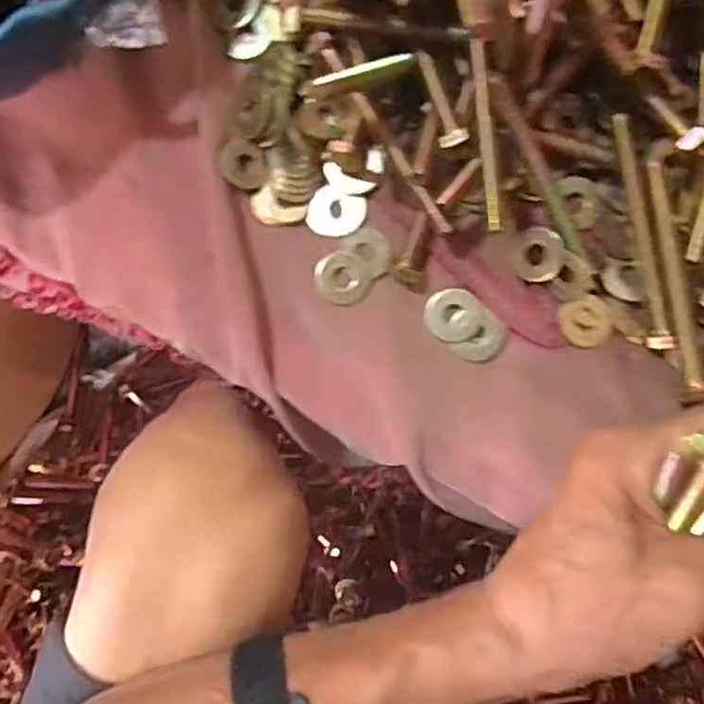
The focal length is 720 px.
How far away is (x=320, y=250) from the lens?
1.127ft

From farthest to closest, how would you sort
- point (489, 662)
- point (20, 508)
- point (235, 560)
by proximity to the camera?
point (20, 508)
point (235, 560)
point (489, 662)

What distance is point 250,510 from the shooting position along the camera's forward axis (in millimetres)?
324

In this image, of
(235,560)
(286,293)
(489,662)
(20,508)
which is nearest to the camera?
(489,662)

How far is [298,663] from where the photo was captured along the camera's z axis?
0.284 meters

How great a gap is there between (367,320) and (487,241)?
0.067 m

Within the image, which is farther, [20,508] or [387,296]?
[20,508]

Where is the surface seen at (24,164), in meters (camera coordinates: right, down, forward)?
(-0.161, -0.092, 0.351)

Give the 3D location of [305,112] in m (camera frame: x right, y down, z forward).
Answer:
(-0.022, -0.111, 0.330)

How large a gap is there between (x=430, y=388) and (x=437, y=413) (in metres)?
0.012

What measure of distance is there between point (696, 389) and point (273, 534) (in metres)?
0.196

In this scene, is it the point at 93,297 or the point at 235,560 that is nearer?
the point at 235,560

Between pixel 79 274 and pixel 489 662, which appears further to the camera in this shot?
pixel 79 274

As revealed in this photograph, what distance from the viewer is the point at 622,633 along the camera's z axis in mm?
256

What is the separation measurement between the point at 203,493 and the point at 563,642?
0.156 meters

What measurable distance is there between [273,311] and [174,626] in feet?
0.469

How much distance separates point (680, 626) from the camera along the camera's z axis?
0.251 metres

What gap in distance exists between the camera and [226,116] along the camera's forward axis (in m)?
0.341

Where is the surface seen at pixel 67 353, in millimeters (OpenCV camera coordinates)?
(-303, 2, 769)

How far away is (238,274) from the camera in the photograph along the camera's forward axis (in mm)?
337

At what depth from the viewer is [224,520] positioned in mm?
316

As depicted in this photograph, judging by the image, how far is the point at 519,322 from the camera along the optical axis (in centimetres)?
33.5

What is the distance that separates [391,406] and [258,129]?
0.144 m
